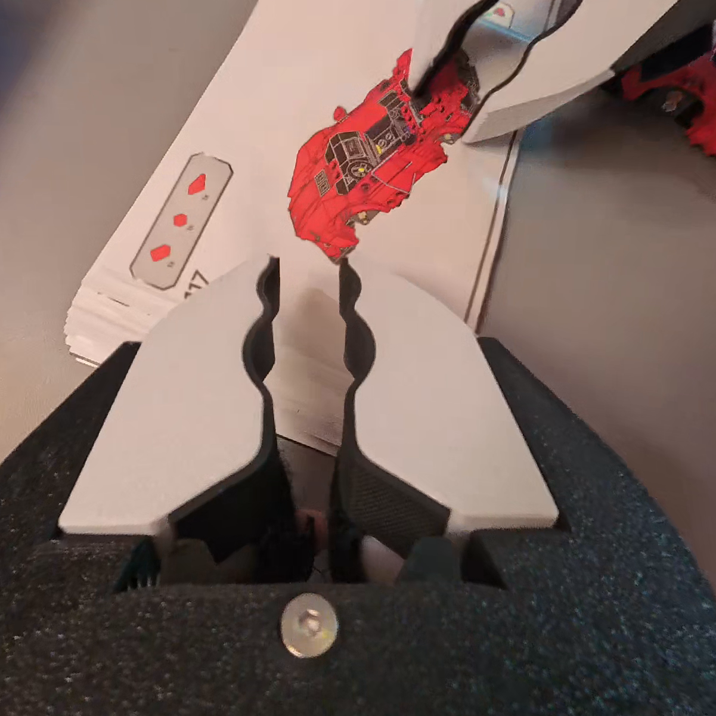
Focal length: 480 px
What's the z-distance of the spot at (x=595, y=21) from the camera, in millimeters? ~146 millimeters.
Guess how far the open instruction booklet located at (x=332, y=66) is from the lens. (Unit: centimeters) ~19.2 centimeters.
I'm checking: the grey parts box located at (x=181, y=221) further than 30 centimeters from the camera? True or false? False.
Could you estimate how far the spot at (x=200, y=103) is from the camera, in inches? ~6.9 inches.
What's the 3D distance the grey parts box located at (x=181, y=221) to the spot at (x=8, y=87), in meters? ~0.088 meters.
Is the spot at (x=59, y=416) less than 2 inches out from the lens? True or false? False.
